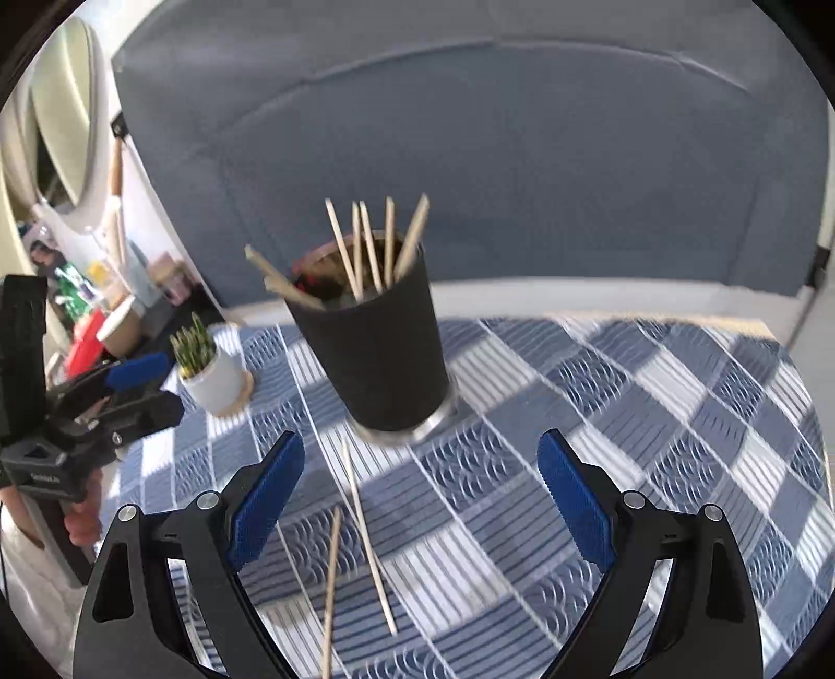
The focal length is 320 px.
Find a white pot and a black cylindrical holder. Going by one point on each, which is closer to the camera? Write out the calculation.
White pot: at (215, 390), depth ≈ 33.1 cm
Black cylindrical holder: at (378, 350), depth ≈ 21.5 cm
Depths: 21.5 < 33.1
Answer: black cylindrical holder
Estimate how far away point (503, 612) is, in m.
0.167
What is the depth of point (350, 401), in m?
0.266
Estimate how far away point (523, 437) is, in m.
0.268
